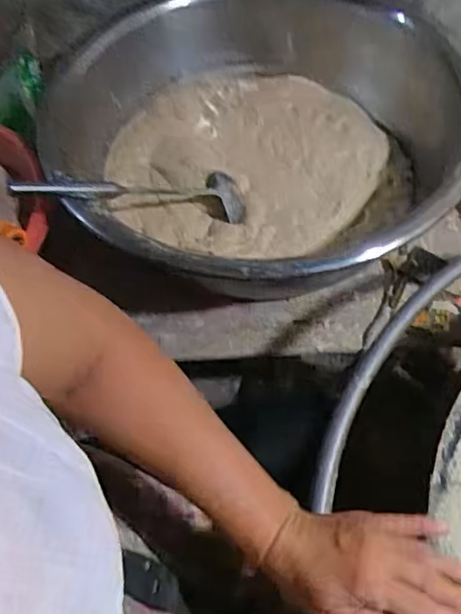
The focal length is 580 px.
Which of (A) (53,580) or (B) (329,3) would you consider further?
(B) (329,3)

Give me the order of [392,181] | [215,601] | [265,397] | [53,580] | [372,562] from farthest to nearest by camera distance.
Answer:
[392,181] > [265,397] > [215,601] > [372,562] > [53,580]

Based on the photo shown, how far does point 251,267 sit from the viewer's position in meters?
0.652

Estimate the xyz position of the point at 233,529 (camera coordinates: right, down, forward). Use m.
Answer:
(0.002, 0.164, 0.427)

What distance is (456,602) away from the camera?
1.321ft

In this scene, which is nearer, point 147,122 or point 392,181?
point 392,181

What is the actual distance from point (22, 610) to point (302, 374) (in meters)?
0.574

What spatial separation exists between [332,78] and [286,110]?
0.462ft

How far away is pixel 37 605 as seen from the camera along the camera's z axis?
25.7 centimetres

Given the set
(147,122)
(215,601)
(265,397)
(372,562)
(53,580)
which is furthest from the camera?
(147,122)

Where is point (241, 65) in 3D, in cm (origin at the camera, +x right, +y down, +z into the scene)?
(2.1, -43.6, 107.3)

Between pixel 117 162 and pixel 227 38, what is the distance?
0.341 metres

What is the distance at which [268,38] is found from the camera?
107.9cm

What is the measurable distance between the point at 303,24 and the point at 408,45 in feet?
0.641

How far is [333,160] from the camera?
3.083ft

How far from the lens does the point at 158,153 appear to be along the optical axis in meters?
0.924

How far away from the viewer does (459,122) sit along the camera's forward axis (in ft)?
3.060

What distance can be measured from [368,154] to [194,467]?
2.213 ft

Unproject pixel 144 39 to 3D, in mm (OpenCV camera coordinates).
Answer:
(-151, -470, 1054)

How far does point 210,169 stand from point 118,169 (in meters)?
0.177

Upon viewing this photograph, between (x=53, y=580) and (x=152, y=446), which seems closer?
(x=53, y=580)

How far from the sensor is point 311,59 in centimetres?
107.0

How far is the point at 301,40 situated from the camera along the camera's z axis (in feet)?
3.479
